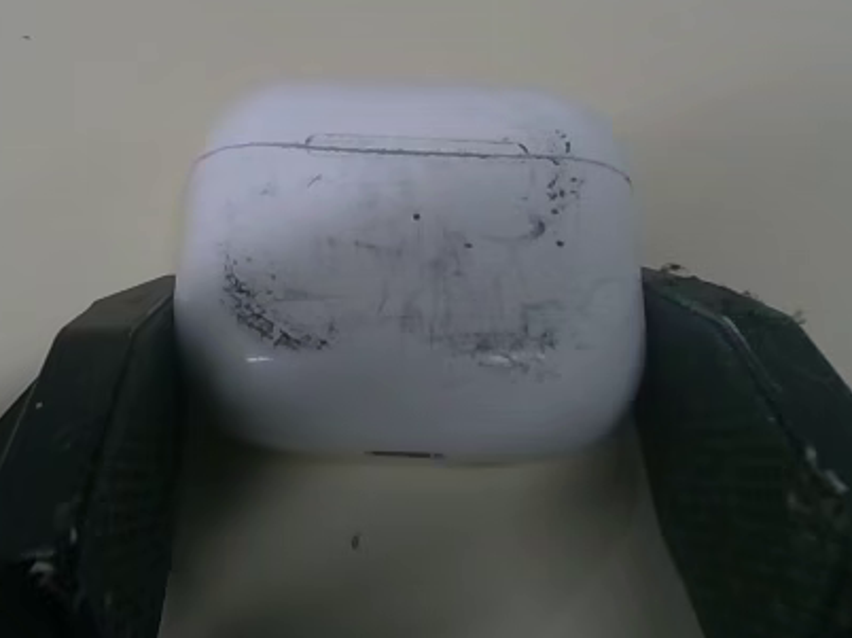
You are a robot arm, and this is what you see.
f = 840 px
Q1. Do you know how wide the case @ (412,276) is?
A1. Roughly 0.048 m.

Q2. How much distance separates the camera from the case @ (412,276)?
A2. 0.083 m from the camera.

